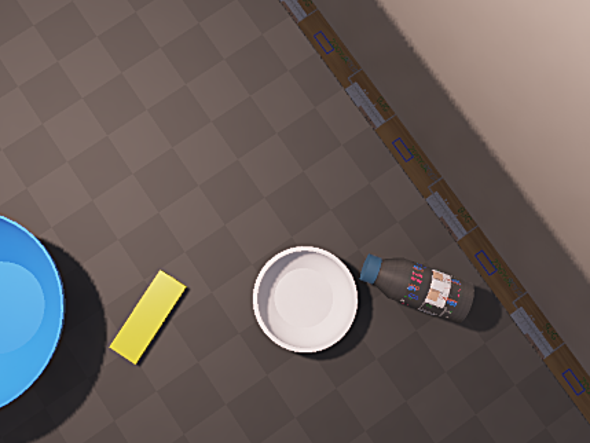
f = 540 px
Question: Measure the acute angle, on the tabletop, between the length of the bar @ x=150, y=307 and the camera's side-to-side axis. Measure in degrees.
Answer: 58

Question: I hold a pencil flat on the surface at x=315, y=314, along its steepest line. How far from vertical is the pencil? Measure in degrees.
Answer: 90

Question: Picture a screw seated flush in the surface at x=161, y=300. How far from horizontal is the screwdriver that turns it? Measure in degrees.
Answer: 90

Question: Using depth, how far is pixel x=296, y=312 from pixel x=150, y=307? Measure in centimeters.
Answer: 16.0

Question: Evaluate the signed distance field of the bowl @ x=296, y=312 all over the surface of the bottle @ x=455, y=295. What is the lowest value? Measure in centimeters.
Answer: 0.8

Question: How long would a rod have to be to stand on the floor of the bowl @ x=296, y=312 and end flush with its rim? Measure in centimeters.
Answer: 2.5

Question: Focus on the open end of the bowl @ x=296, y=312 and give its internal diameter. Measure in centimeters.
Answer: 10.2

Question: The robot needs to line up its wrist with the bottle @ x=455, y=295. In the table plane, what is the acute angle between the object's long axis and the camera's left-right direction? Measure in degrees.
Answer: 20

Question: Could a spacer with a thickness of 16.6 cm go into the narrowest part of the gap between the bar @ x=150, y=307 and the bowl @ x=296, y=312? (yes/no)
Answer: No

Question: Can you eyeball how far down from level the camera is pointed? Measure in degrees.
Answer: 84

